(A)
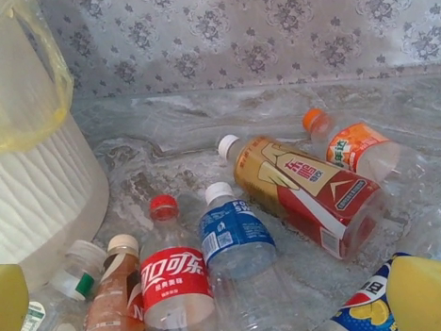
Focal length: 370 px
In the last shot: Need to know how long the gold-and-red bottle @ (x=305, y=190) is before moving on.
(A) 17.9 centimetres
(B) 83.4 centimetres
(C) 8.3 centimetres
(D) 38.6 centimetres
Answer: A
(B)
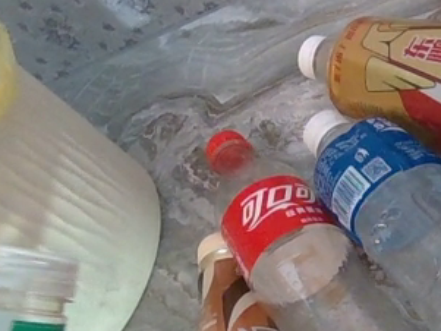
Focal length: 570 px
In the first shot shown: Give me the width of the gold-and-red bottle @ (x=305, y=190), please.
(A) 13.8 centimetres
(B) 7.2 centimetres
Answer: B
